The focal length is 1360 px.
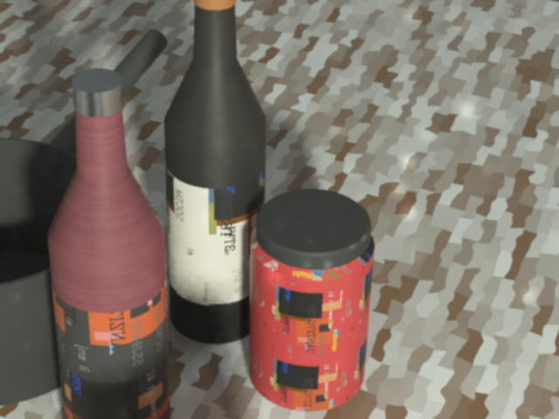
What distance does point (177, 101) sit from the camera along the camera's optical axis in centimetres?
98.5

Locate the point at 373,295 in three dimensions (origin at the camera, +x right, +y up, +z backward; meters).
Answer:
(0.079, -0.072, -1.138)

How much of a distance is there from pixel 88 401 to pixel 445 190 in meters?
0.47

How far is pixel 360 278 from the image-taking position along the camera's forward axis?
3.150ft

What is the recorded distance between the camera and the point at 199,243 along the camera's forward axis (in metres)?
1.03

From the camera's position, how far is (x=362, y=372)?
103.1cm

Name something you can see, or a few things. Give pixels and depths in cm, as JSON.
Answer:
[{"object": "jar", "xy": [310, 298], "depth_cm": 95.1}]

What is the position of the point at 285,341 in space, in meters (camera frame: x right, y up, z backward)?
(0.004, -0.095, -0.979)

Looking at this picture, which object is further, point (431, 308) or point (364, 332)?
point (431, 308)

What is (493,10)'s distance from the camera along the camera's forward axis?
61.97 inches

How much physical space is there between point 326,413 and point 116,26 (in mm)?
651

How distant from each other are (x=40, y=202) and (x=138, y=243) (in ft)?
0.98

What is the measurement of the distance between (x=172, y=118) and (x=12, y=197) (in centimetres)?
21.8

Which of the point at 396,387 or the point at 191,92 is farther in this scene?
the point at 396,387

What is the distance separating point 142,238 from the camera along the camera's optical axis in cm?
86.4

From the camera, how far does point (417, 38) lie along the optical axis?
151.2 centimetres

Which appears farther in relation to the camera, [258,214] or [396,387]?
[396,387]

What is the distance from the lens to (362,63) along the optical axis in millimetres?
1463
